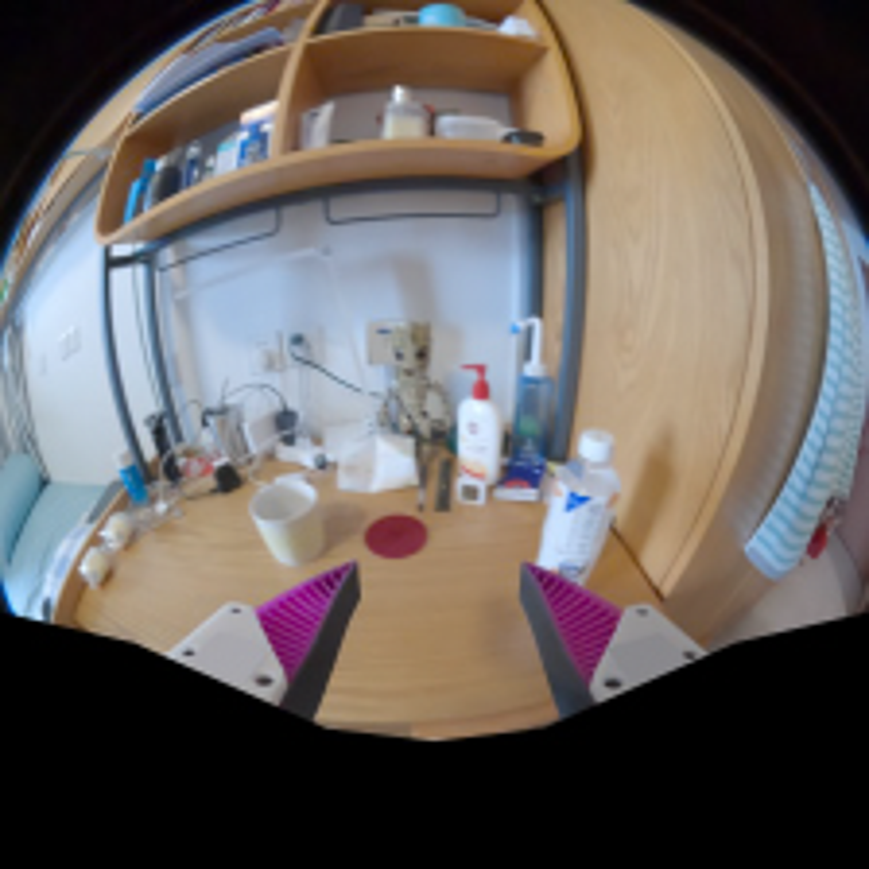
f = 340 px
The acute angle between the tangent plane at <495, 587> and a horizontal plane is 0 deg.
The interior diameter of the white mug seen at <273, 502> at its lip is 85 mm.
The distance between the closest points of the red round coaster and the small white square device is 79 mm.
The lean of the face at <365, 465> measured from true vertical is 26 deg.
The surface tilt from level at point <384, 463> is 62 deg.
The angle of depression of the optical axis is 28 deg.
